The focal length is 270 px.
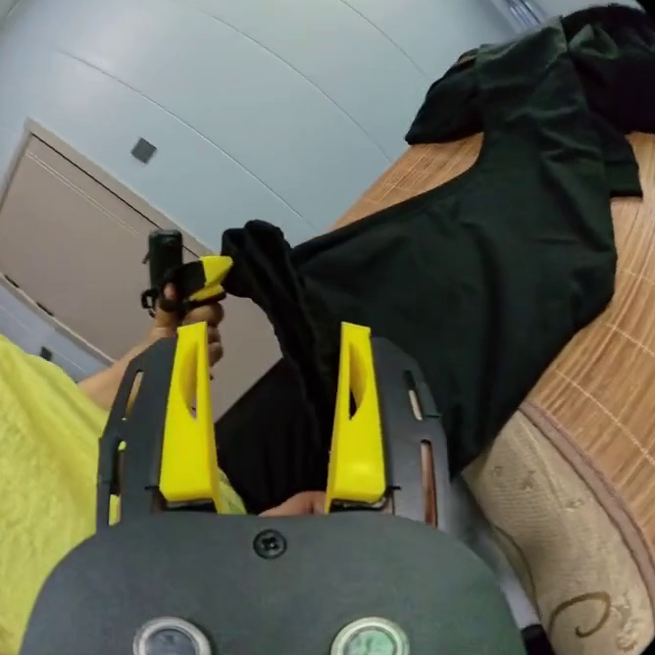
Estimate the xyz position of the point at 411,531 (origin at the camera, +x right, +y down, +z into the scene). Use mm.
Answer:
(20, 42, 47)

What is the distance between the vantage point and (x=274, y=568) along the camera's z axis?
0.038 meters

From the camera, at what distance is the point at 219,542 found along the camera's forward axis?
4.0 cm

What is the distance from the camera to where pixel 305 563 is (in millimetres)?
40

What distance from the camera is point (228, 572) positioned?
0.035m

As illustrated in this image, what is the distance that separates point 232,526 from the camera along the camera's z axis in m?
0.043

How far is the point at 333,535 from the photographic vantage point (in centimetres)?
4.5

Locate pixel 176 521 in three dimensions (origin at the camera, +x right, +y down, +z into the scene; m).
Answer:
(-0.029, 0.040, 0.041)

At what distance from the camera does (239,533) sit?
42mm

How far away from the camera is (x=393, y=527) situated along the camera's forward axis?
0.047m

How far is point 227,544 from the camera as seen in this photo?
0.130ft

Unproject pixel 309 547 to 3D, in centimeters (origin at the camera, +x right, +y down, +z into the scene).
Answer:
(-0.2, 4.2, 4.2)
